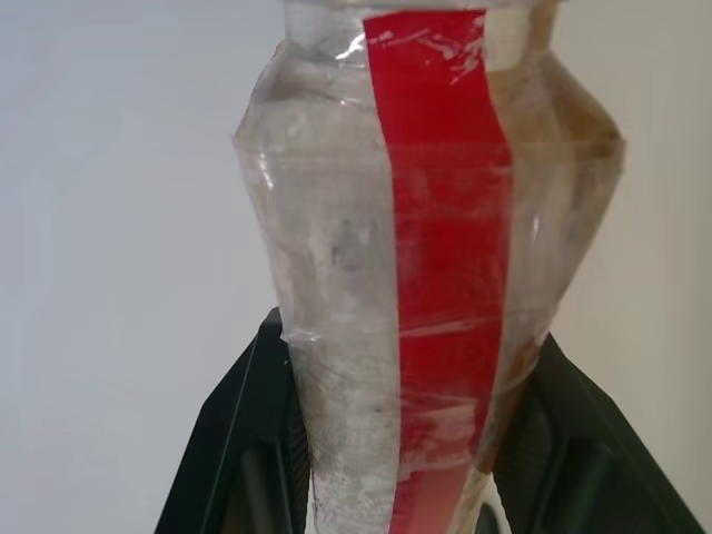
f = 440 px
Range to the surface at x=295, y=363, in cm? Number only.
7.0
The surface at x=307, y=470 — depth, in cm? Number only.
7.6
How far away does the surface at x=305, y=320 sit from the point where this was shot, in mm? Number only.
67
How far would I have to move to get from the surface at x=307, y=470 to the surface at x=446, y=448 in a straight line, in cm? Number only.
2.4
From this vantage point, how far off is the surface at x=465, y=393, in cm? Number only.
6.4
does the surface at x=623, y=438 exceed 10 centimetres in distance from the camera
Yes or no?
No
